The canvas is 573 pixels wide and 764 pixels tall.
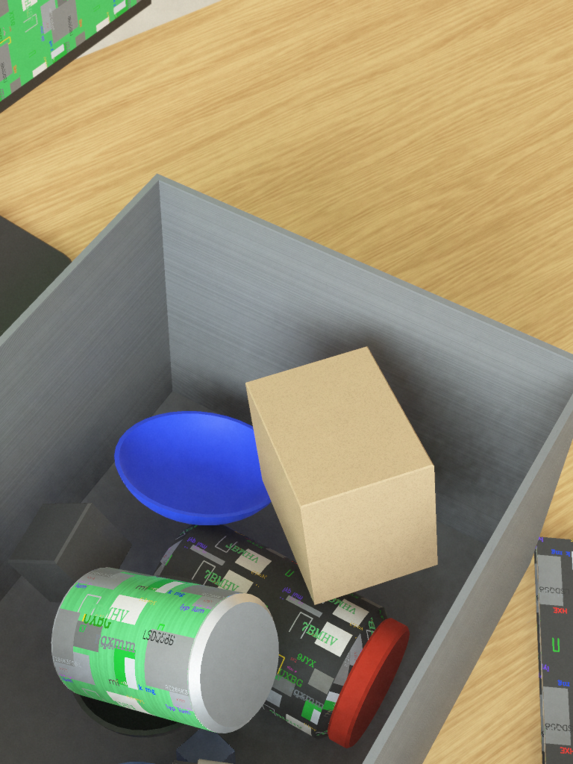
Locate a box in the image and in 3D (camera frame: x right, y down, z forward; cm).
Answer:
[345, 474], at (3.2, 5.0, 70.9)

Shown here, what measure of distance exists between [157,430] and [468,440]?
206mm

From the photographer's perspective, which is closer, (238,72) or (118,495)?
(118,495)

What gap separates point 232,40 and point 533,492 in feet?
2.300

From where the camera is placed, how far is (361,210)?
1.128m

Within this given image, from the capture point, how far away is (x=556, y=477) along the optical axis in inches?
31.78

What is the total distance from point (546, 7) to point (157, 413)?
0.634 meters

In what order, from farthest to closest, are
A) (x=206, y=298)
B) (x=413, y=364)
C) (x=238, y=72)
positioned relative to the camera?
(x=238, y=72)
(x=206, y=298)
(x=413, y=364)

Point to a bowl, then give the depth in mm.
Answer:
(193, 467), 871 mm

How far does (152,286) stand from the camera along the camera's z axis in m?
0.885

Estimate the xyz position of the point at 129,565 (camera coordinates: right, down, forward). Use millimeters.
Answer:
(-108, 126, 901)

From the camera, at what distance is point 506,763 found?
2.700 ft

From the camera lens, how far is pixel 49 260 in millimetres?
1068

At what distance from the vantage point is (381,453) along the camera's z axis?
0.716 metres

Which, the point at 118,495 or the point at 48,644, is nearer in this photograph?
the point at 48,644

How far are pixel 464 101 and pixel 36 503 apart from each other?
59.5 centimetres

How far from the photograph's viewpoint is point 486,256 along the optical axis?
1.098 meters

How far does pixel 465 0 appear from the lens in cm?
132.0

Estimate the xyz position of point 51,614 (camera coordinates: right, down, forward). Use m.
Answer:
(-0.158, 0.156, 0.876)
